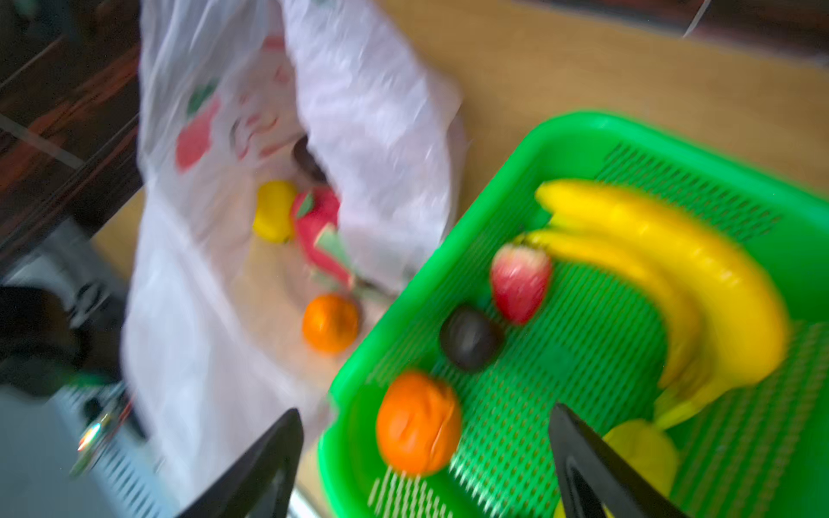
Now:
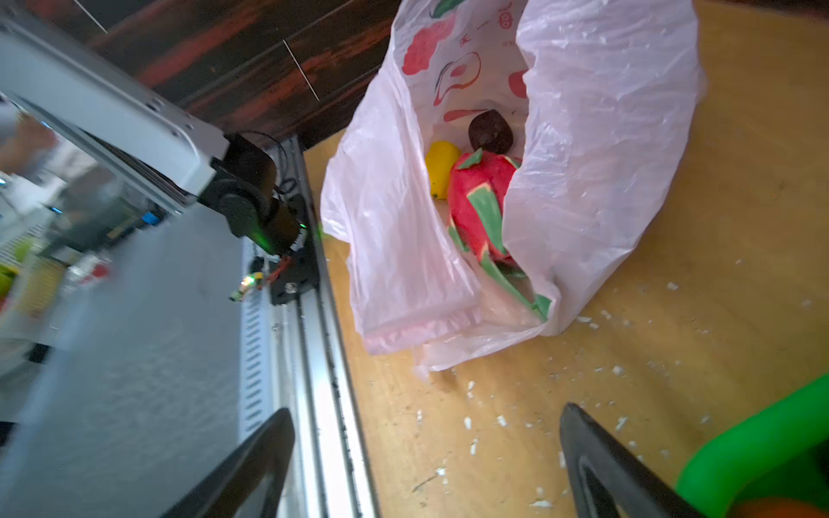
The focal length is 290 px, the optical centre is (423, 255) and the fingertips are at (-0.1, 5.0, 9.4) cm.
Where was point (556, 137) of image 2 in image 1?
[353, 187]
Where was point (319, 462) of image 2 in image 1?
out of view
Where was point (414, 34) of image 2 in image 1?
[175, 139]
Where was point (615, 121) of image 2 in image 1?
[391, 163]
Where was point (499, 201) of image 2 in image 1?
[342, 236]
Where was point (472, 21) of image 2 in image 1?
[245, 83]
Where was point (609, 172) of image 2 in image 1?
[404, 197]
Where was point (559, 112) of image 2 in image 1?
[347, 169]
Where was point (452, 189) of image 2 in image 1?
[299, 236]
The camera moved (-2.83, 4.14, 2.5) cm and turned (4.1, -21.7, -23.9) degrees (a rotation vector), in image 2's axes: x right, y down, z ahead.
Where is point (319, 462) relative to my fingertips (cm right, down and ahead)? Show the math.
In image 1: out of view, so can't triangulate
Depth ≈ 27.6 cm
Right of the camera ≈ -10.0 cm
Down from the camera ≈ 18.5 cm
From the fingertips = (right, down, depth) − fingertips = (-10.0, 18.5, 27.6) − (-0.1, 5.0, 9.4) = (-9.9, 13.5, 18.2) cm
Between the fingers? no
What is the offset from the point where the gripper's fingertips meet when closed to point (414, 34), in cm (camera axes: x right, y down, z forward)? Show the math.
In image 1: (175, 139)
Lens distortion: small, but non-square pixels can throw off triangulation
Depth ≈ 18.0 cm
Right of the camera ≈ -0.6 cm
Down from the camera ≈ -12.8 cm
From the fingertips = (right, down, depth) − fingertips = (-0.6, -12.8, 18.0) − (-0.1, 5.0, 9.4) = (-0.5, -17.8, 8.6) cm
Between the fingers? no
